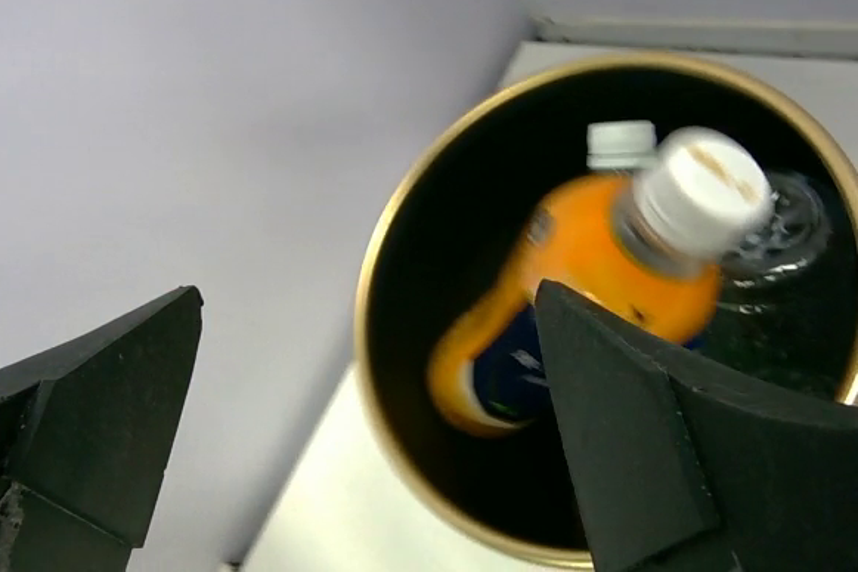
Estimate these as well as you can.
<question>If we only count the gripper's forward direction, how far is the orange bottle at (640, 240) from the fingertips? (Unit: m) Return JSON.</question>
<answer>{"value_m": 0.040}</answer>
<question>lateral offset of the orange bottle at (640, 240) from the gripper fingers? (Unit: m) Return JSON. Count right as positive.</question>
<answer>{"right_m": 0.091}</answer>
